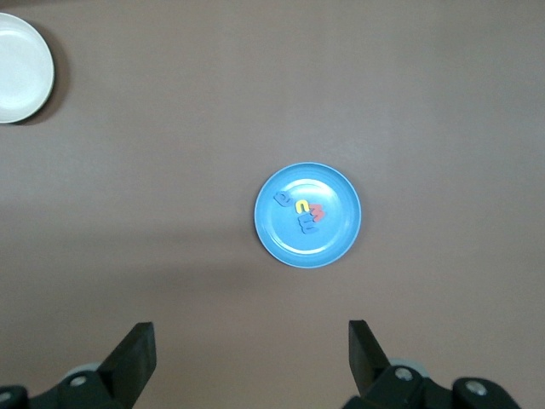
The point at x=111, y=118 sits 629 millimeters from the camera.
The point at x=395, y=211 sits 630 millimeters from the camera.
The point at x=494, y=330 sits 643 millimeters from the camera.
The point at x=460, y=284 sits 637 millimeters from the camera.
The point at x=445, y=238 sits 631 millimeters from the camera.
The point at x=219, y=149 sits 629 millimeters from the camera.
